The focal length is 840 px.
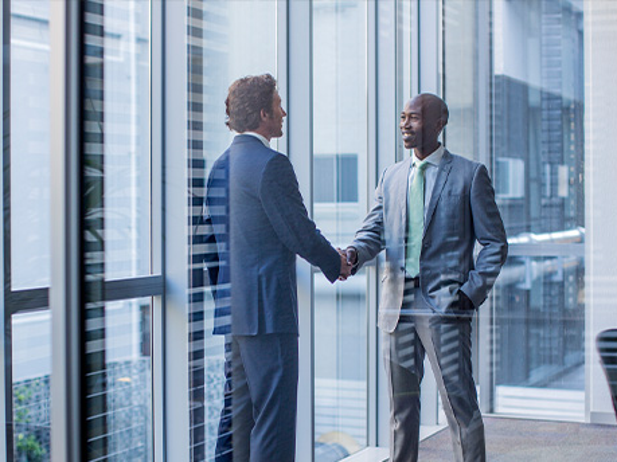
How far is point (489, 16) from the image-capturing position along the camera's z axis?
3.97 m

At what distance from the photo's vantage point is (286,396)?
3049 mm

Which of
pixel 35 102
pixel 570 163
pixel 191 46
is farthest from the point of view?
pixel 570 163

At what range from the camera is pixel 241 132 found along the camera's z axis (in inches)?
118

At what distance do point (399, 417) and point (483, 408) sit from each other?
36cm

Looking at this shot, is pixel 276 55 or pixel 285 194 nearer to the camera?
pixel 285 194

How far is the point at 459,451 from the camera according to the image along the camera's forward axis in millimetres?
3369

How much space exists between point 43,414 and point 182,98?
116 cm

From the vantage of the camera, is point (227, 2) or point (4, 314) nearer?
point (4, 314)

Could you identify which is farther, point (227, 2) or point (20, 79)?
point (227, 2)

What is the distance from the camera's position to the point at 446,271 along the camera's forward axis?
3.34 m

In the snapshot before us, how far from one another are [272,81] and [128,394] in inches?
51.3

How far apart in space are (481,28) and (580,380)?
1.67m

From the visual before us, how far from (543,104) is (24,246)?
228cm

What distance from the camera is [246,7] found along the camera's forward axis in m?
3.43

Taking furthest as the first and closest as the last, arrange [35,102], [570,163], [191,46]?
[570,163] → [191,46] → [35,102]

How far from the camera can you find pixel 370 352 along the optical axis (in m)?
4.09

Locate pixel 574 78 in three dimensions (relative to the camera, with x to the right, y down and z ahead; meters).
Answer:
(1.13, -0.65, 3.56)

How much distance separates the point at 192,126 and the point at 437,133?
1.10m

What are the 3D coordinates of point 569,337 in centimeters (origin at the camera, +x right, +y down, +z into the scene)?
(112, 46, 361)

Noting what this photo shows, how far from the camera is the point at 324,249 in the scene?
3.05 meters

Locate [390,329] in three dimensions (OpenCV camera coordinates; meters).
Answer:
(0.36, 0.43, 3.64)

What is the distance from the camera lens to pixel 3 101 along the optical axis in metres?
2.73
